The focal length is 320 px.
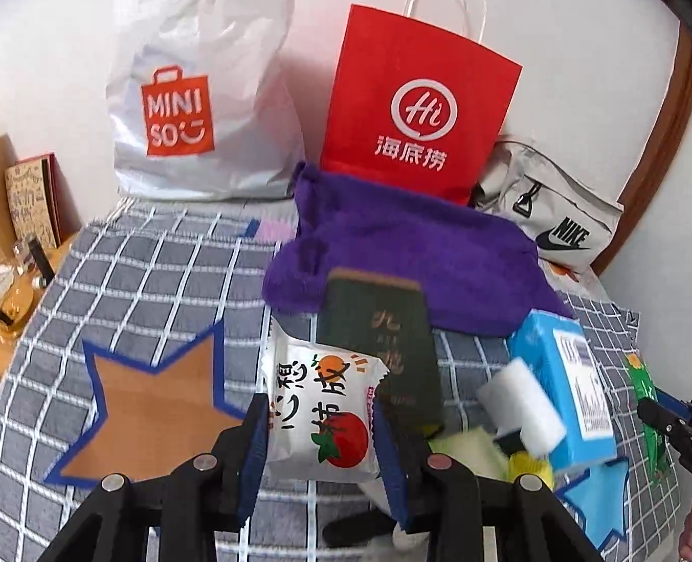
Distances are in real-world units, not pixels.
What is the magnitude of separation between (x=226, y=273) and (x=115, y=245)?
136 mm

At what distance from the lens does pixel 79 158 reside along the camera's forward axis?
423 mm

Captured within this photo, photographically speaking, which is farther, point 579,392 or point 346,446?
point 579,392

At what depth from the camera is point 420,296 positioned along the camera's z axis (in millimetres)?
238

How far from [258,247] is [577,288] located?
0.539 meters

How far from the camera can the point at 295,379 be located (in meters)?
0.121

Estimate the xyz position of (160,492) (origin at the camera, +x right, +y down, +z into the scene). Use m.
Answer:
(-0.047, 0.053, 0.056)

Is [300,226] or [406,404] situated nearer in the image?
[406,404]

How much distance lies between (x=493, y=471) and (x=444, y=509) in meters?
0.146

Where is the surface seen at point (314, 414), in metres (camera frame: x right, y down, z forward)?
(-0.012, 0.050, 0.111)

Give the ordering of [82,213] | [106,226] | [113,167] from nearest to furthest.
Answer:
[106,226]
[113,167]
[82,213]

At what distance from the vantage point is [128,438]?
0.518ft

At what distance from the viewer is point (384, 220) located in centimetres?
40.4

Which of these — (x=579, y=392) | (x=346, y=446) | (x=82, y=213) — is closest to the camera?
(x=346, y=446)

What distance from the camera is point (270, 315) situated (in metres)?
0.259

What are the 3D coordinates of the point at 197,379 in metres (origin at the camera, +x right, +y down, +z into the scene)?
(-0.110, 0.072, 0.206)

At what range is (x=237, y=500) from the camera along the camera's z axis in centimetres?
5.6

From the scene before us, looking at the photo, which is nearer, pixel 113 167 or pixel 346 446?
pixel 346 446

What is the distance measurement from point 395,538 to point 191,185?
0.403 m

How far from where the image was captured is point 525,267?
0.403 metres

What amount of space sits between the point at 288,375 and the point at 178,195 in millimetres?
322

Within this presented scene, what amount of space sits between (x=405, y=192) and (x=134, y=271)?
13.73 inches

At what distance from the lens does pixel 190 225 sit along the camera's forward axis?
0.321 m
